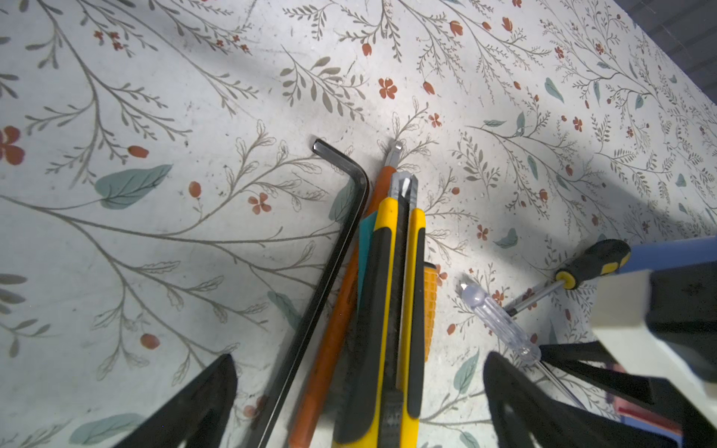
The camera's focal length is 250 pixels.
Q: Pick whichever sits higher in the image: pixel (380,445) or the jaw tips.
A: The jaw tips
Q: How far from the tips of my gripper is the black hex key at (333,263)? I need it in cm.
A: 6.8cm
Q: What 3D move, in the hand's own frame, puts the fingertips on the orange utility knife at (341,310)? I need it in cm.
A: Left 0.9cm, down 2.2cm, forward 5.0cm
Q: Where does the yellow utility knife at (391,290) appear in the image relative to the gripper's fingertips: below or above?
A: Above
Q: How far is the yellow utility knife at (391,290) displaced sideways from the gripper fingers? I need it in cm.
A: Right 1.8cm
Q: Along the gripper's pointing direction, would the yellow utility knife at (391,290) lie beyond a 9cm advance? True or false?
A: False
